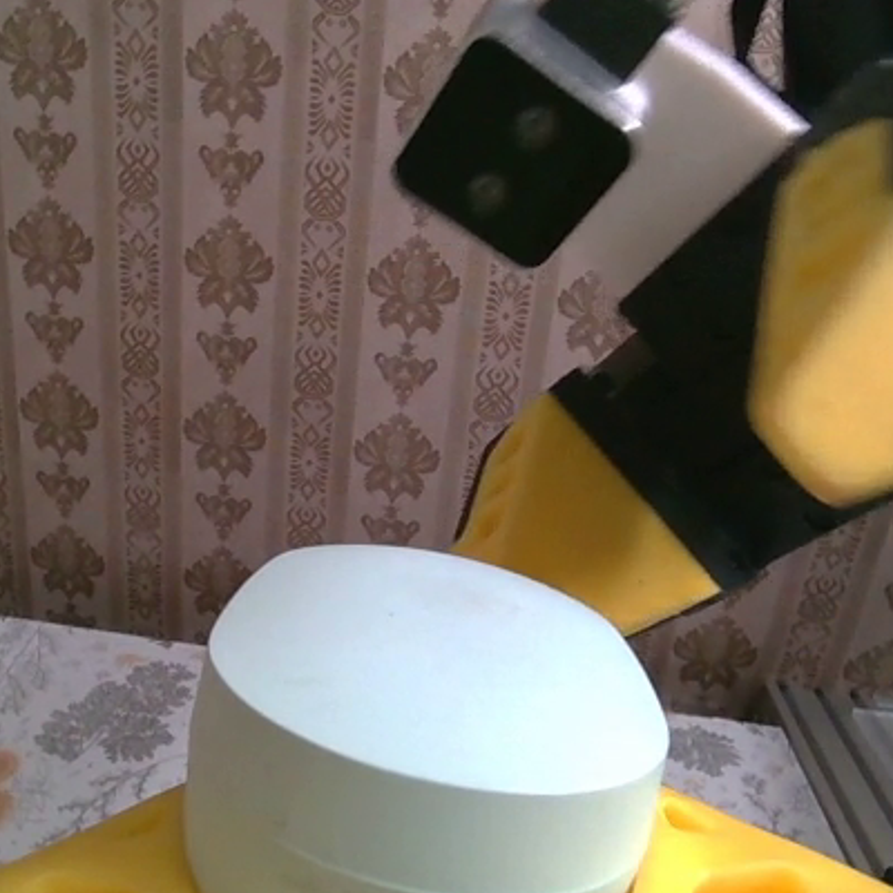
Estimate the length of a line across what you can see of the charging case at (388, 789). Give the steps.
Real size ~ 3.6 cm
Endpoints: (190, 750), (646, 841)
Size in pixels = sqrt((646 - 190)**2 + (841 - 750)**2) = 465 px
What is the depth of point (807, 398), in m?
0.105
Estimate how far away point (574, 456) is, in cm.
18.5
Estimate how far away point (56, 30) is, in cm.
60.9
